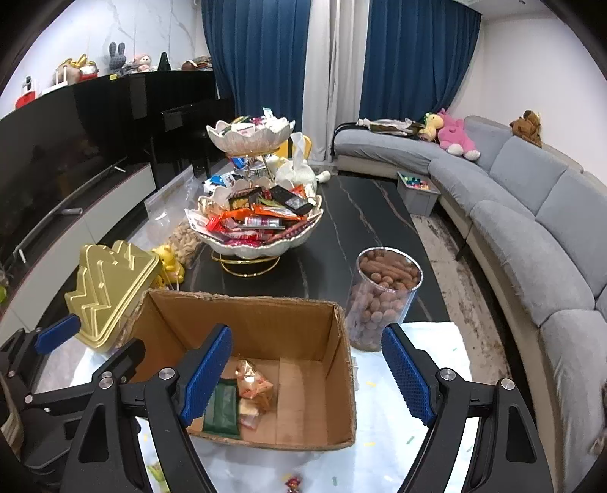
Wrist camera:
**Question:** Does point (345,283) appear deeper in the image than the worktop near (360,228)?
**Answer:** No

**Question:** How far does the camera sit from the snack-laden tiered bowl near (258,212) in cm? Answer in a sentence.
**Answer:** Its depth is about 41.9 cm.

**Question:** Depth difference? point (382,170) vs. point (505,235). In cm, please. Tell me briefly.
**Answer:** by 93.5 cm

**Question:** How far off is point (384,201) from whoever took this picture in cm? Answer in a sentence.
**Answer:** It's 77.1 cm away.

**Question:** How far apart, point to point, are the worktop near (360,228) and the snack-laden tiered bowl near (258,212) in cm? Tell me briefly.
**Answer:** Somewhere around 31.8 cm.

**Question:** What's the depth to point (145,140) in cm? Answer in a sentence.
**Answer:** Point (145,140) sits about 119.4 cm away.

